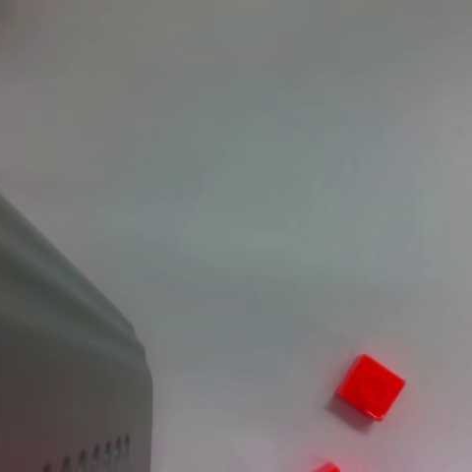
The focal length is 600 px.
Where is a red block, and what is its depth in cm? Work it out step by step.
Location: (370, 387)
Edge pixels: (357, 408), (384, 367)
Apparent size = √((384 - 357)² + (408 - 367)²) = 49 px
True size ≈ 1.6 cm
Depth = focal length · true size / apparent size = 600 · 1.6 / 49 = 19.6 cm
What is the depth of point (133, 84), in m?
0.235
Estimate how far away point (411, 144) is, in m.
0.222
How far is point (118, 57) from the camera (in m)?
0.239
